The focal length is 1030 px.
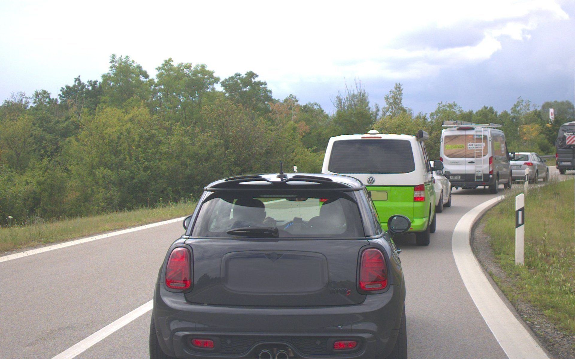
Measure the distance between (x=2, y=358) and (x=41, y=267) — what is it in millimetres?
6765

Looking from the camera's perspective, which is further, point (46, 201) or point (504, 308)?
point (46, 201)

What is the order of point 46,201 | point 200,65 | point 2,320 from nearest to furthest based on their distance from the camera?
point 2,320
point 46,201
point 200,65

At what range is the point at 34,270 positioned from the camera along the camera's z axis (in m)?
14.1

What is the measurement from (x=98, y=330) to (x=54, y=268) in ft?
17.8

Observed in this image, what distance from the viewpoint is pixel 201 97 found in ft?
192

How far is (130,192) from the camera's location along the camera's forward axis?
3977 cm

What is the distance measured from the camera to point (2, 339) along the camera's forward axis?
8.73 m

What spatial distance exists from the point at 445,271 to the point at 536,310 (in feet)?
10.1

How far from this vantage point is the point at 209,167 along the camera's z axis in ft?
141

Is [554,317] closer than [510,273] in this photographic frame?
Yes

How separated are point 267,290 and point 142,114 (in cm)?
4210

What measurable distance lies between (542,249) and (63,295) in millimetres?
7743

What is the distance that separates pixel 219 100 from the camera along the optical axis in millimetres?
57056

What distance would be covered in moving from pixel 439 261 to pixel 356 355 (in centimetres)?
897

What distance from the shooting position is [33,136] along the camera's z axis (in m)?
50.8

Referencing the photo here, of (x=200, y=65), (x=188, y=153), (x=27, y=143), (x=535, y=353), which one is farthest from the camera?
(x=200, y=65)

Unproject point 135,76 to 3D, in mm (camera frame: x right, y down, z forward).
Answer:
(-8359, -5493, 57217)

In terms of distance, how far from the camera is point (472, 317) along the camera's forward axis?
9926 millimetres

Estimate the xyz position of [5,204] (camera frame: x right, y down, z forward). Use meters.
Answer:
(-9.60, 0.97, 35.16)

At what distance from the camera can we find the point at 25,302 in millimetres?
11092

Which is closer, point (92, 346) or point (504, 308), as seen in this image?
point (92, 346)

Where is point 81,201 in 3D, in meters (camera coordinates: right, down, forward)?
(-7.46, 0.93, 37.41)
